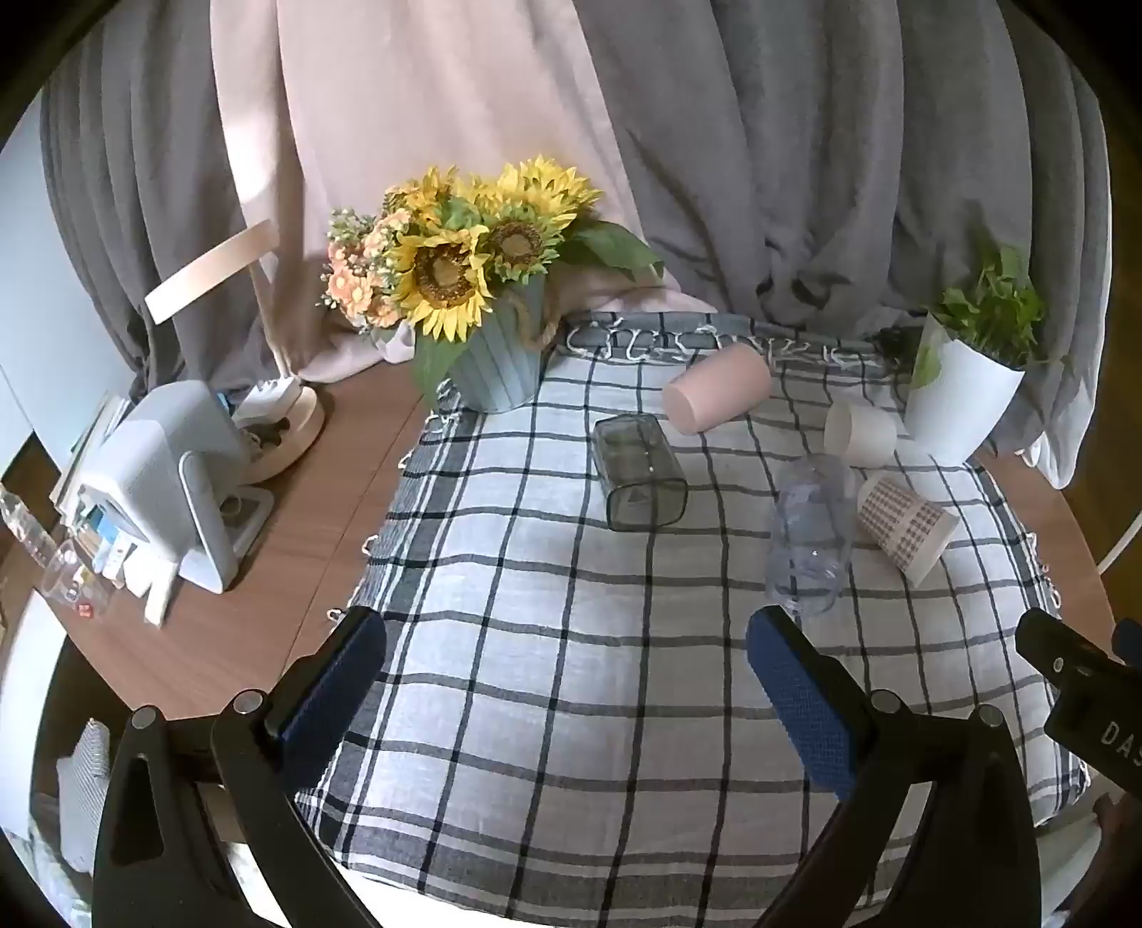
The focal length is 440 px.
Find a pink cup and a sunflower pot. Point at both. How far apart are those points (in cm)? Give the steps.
Pink cup: at (718, 397), depth ≈ 41.4 cm
Sunflower pot: at (497, 365), depth ≈ 44.3 cm
Difference across the image ≈ 22.7 cm
Depth difference = 44.3 - 41.4 = 2.9 cm
Total distance = √(difference across the image² + depth difference²) = √(22.7² + 2.9²) = 22.9 cm
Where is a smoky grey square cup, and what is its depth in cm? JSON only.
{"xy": [637, 472], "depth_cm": 41.2}
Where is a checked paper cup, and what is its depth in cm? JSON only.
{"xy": [905, 523], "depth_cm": 28.0}
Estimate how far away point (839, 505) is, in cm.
28.6
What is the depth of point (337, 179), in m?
0.386
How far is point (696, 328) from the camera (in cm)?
53.2
